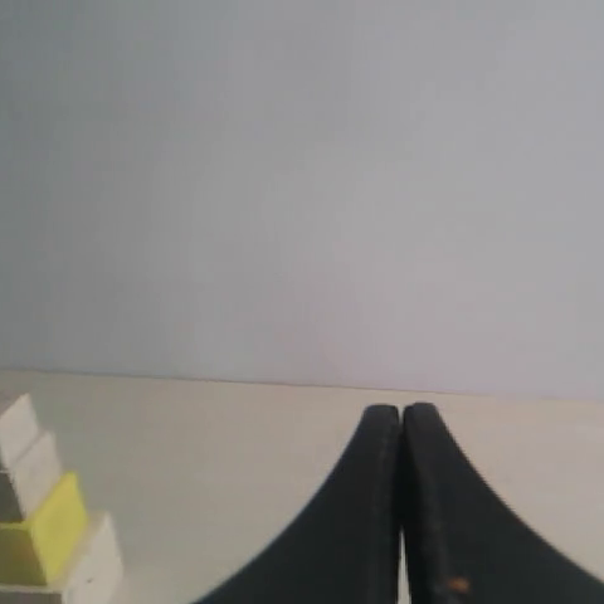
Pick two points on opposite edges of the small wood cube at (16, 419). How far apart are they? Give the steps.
Actual size ≈ 4.6 cm
Edge pixels: (16, 394), (16, 459)
Size in pixels = 459 - 394 = 65 px
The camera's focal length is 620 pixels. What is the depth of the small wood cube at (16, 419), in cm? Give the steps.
Distance = focal length * actual size / size in pixels = 620 * 4.6 / 65 = 43.9 cm
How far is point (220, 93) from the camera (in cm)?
66.7
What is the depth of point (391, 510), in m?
0.09
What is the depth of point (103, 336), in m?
0.83
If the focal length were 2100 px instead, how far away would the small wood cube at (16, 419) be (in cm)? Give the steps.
Distance = focal length * actual size / size in pixels = 2100 * 4.6 / 65 = 148.6 cm
